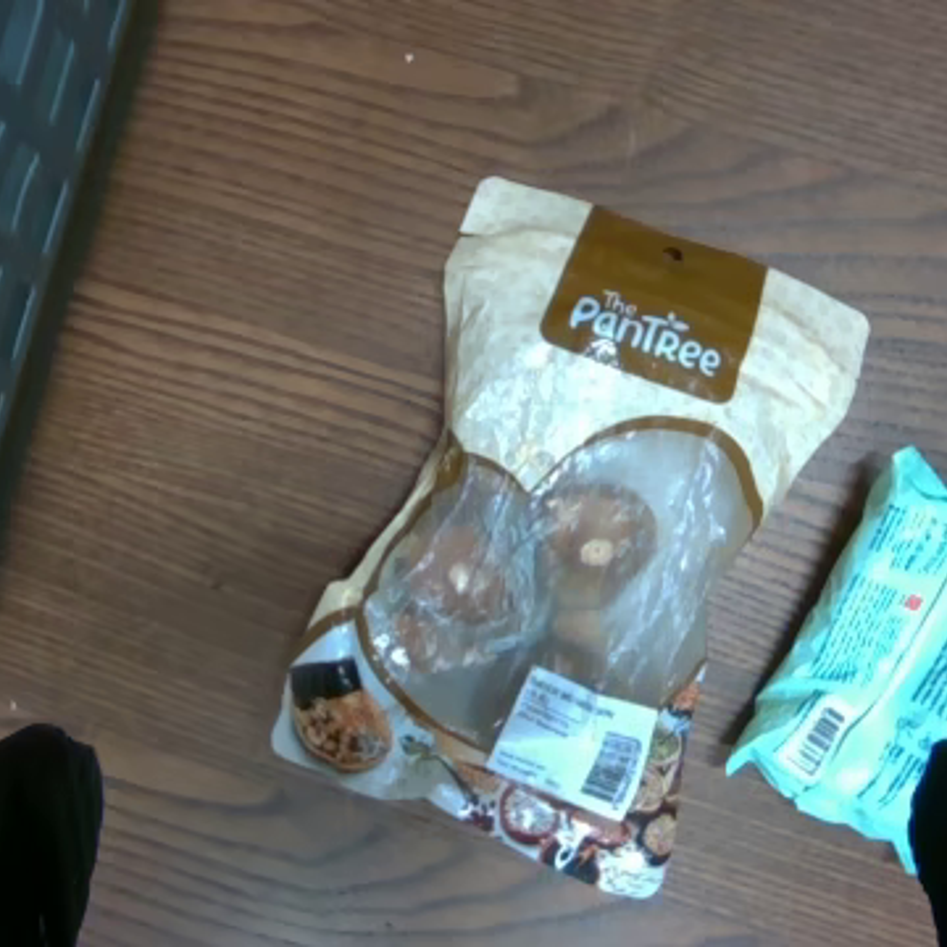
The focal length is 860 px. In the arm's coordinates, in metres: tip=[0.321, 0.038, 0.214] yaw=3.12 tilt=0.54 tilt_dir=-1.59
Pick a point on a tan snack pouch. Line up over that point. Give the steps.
Tan snack pouch: pixel (498, 669)
Where the gripper would land: (495, 624)
Gap right in the picture ≈ 0.001 m
Gap up in the picture ≈ -0.014 m
Picture right, in the arm's axes = (cos(yaw), sin(yaw)) = (cos(3.12), sin(3.12)) = (-1.000, 0.022)
Picture up, in the arm's axes = (-sin(yaw), cos(yaw)) = (-0.022, -1.000)
Move = gap right · picture right + gap up · picture up = 0.001 · (-1.000, 0.022) + (-0.014) · (-0.022, -1.000) = (-0.001, 0.014) m
Target = tip + move = (0.321, 0.038) + (-0.001, 0.014) = (0.320, 0.052) m
Length of the move = √((-0.001)² + 0.014²) = 0.014 m
Lined up before moving (within 0.02 m)? 0.014 < 0.02, so yes
